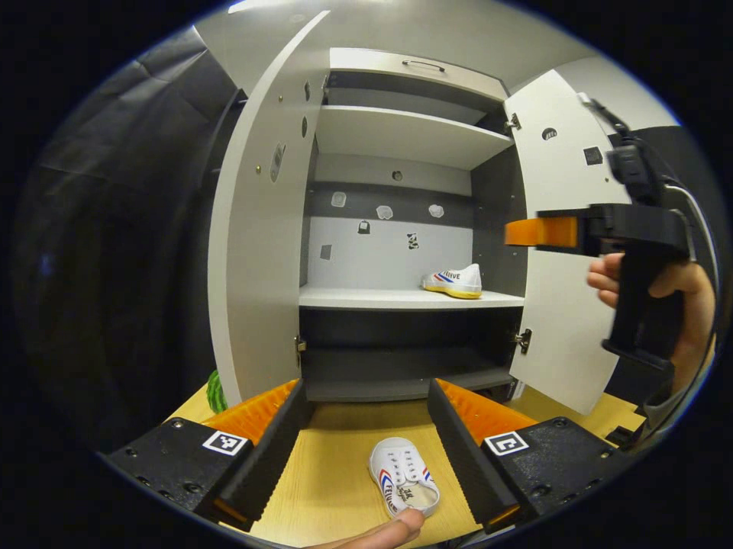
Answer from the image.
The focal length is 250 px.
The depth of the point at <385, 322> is 66 centimeters.
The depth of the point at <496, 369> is 46 centimeters.
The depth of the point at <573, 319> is 30 centimeters.
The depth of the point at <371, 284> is 71 centimeters.
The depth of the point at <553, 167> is 33 centimeters.
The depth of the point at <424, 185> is 70 centimeters.
